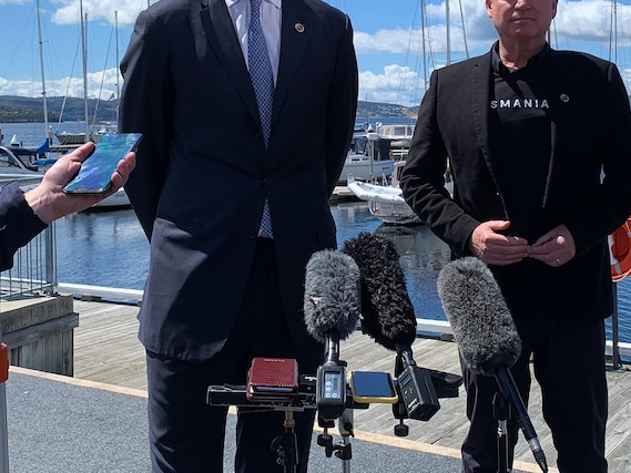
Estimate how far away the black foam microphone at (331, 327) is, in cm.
176.2
